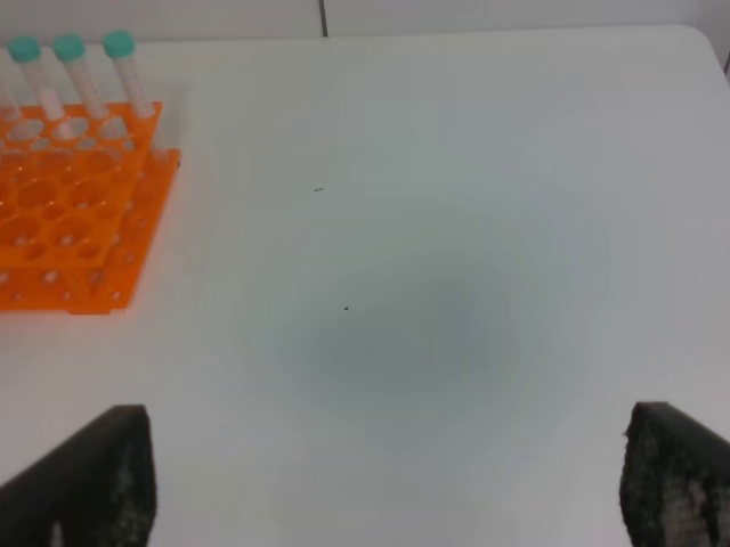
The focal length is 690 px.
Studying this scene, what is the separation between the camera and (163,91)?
64.2 centimetres

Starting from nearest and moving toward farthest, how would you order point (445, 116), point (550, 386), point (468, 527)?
point (468, 527), point (550, 386), point (445, 116)

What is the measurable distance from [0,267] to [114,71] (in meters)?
0.294

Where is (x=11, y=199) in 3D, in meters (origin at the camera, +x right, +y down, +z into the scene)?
(-0.246, -0.052, 0.485)

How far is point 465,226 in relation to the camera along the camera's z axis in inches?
20.46

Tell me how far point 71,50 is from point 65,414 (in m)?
0.249

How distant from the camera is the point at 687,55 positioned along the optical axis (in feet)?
2.136

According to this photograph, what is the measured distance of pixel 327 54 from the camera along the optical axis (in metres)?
0.673

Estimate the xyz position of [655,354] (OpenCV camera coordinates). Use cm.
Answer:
(18.1, 5.1, 44.2)

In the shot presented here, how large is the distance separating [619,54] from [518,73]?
0.330 ft

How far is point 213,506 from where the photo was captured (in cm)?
38.8

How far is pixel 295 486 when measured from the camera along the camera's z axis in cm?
39.3

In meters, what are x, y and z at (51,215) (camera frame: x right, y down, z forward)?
(-0.217, -0.040, 0.483)

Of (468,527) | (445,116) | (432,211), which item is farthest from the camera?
(445,116)

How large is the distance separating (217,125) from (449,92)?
8.21 inches

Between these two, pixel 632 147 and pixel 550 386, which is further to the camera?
pixel 632 147

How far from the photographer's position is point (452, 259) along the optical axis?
19.63 inches

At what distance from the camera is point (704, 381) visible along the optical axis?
16.87 inches

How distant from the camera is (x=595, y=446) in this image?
0.403 m

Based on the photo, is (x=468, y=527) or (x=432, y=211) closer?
(x=468, y=527)

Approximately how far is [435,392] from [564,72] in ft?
1.183

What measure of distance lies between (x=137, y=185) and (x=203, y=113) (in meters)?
0.119

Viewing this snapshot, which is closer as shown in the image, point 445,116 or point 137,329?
point 137,329
